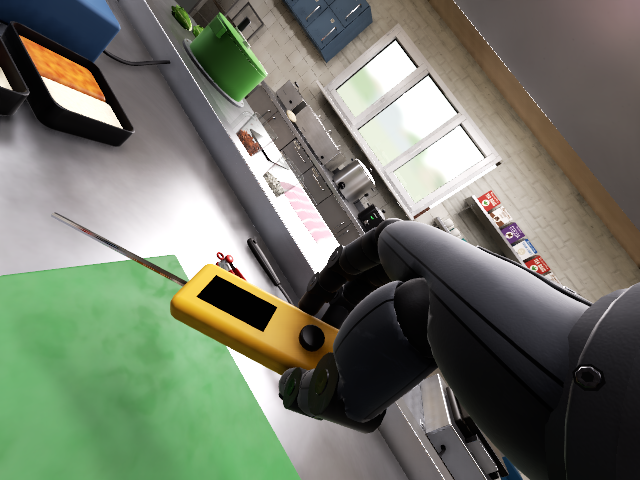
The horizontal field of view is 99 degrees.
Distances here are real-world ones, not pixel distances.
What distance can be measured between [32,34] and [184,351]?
0.482 metres

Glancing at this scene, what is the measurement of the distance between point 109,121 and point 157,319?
0.318 metres

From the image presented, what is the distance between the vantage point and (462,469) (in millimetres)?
823

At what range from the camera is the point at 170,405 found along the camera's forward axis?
0.905 feet

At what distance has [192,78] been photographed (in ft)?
2.401

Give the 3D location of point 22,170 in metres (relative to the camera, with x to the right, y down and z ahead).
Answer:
(-0.325, -0.076, 0.301)

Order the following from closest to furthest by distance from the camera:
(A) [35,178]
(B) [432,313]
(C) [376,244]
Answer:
1. (B) [432,313]
2. (C) [376,244]
3. (A) [35,178]

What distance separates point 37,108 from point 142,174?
0.139 metres

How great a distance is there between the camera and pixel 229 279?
0.591 ft

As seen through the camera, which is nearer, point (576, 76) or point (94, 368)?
point (94, 368)

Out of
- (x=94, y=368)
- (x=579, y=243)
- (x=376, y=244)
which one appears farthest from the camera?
(x=579, y=243)

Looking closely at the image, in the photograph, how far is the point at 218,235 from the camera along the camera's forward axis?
540 mm

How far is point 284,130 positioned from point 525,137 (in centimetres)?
229.1

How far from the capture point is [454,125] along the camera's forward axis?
8.828ft

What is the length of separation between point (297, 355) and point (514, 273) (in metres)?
0.124

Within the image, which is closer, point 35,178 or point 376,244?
point 376,244

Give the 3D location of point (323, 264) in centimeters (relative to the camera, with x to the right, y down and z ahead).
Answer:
(1.2, 8.7, 97.8)

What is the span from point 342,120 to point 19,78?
2834 millimetres

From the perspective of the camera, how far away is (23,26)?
369 millimetres

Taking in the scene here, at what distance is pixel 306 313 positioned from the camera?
18.3 cm

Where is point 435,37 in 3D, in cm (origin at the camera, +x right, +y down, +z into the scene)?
(117.0, -205.1, 278.7)

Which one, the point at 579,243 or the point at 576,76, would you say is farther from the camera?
the point at 579,243

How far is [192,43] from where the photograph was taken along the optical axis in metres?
1.097
